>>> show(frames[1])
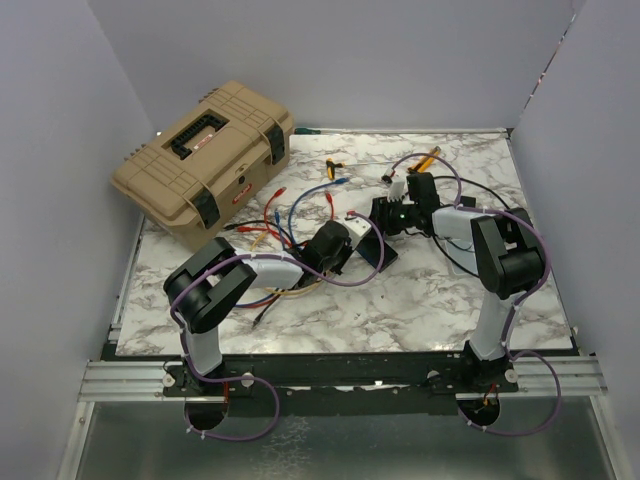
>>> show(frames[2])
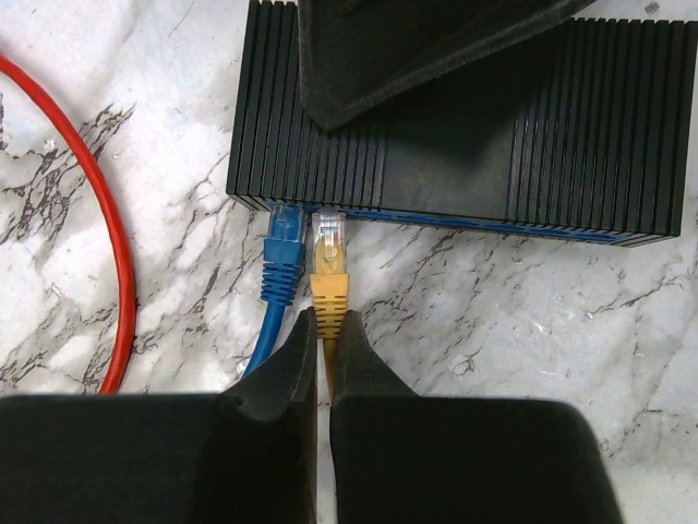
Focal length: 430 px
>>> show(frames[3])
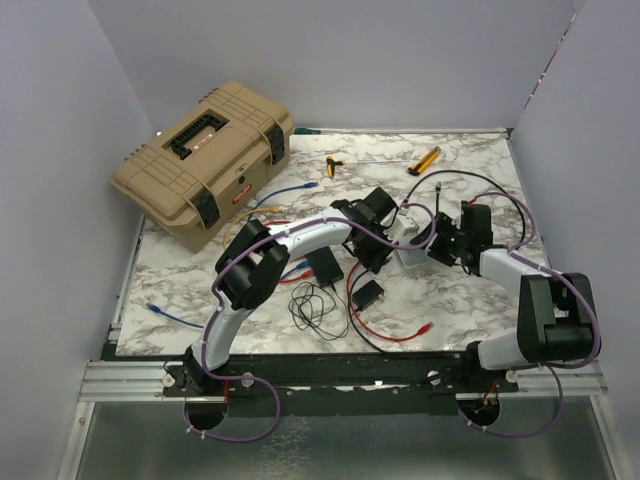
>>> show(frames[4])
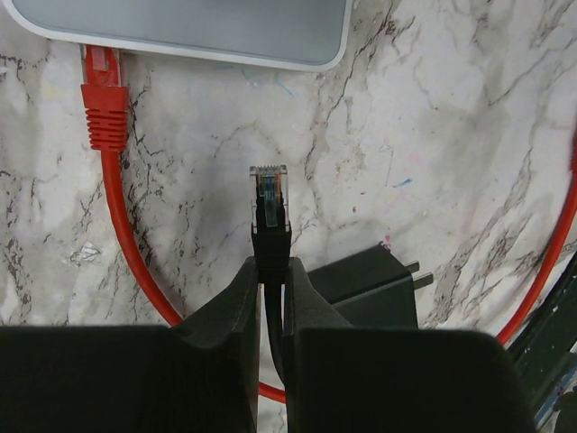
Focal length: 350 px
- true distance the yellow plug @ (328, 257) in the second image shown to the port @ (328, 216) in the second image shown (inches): 0.5
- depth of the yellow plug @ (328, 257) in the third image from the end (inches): 5.7
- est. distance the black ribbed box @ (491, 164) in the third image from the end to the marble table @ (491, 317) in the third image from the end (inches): 2.2
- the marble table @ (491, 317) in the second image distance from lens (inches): 6.1
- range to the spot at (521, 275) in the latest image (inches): 8.9
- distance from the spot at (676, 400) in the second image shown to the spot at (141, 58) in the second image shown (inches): 9.4
